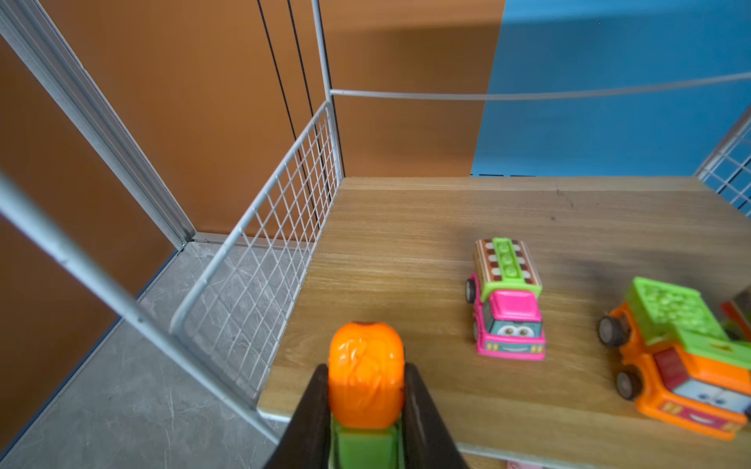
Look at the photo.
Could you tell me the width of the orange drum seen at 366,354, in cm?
Something like 2.4 cm.

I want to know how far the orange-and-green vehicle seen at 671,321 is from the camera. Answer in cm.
Maybe 10.5 cm.

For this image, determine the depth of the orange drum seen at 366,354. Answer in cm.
Estimated at 8.3 cm.

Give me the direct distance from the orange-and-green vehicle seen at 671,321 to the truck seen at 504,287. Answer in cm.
Roughly 6.0 cm in a straight line.

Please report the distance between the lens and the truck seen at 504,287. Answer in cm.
12.5 cm from the camera.

